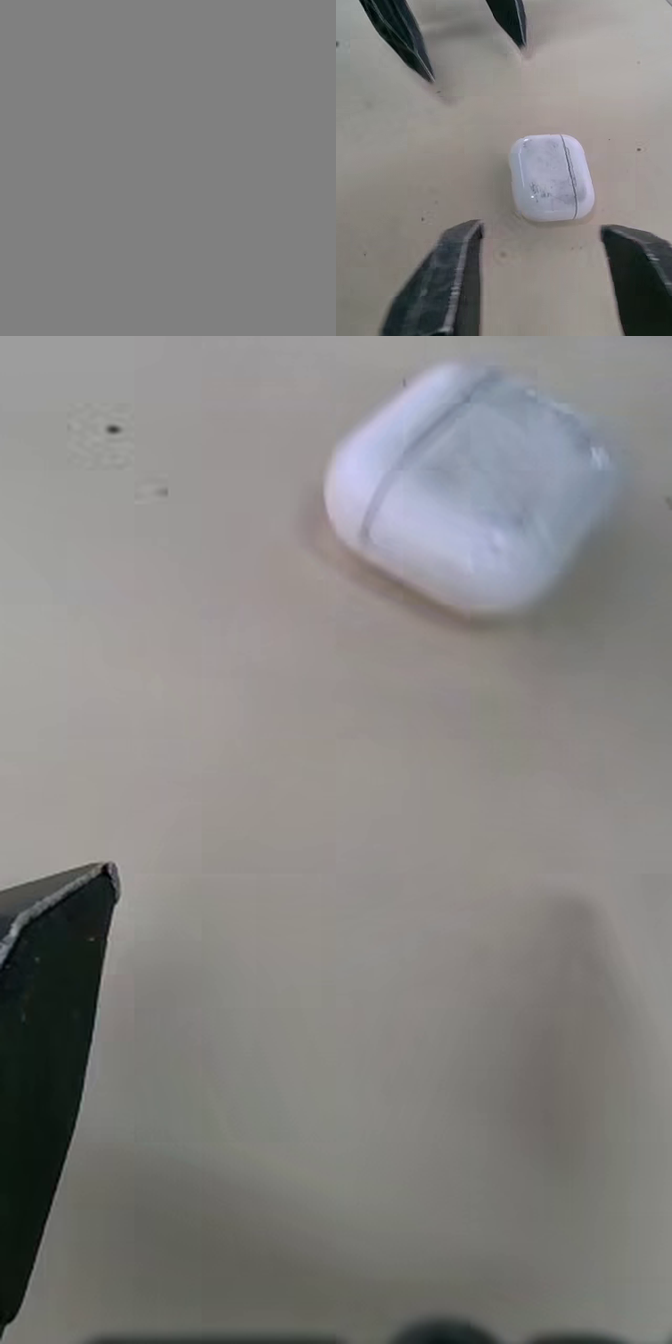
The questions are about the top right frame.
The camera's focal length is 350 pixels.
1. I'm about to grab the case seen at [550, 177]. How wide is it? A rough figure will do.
5 centimeters
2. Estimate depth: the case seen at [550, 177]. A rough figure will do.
19 centimeters
